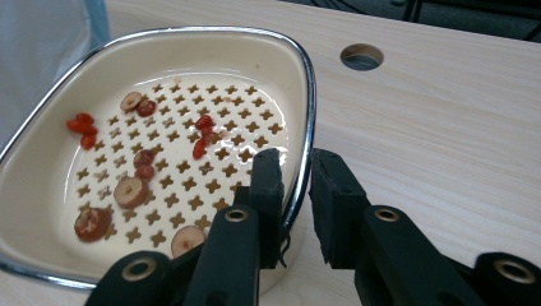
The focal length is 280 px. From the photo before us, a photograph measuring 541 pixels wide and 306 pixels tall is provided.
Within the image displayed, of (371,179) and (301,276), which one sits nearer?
(301,276)

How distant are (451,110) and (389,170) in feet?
0.316

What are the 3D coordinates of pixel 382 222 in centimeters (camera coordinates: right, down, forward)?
(2.8, 1.7, 6.8)

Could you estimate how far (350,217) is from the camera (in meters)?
0.076

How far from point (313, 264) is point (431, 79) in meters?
0.230

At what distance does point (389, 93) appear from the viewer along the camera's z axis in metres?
0.289

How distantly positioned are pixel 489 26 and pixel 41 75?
4.897ft

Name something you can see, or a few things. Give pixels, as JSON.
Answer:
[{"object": "dozen red fruit slices", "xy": [130, 190]}]

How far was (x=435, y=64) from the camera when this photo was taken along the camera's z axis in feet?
0.999

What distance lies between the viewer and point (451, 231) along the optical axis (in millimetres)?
208

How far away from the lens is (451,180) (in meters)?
0.230

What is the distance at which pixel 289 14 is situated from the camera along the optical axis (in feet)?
1.270

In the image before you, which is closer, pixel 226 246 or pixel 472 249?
pixel 226 246

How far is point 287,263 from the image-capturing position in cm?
20.9

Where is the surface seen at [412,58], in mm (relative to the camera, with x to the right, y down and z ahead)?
(163, -108, 314)

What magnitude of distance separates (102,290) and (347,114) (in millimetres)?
262

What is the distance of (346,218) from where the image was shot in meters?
0.077

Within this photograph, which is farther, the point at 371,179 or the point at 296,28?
the point at 296,28
